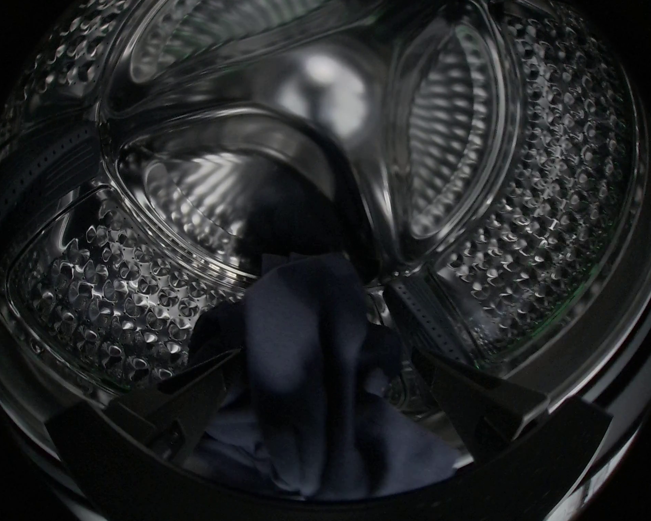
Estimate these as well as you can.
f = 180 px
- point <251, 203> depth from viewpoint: 0.182 m
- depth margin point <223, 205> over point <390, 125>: 0.059 m
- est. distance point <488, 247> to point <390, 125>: 0.196 m
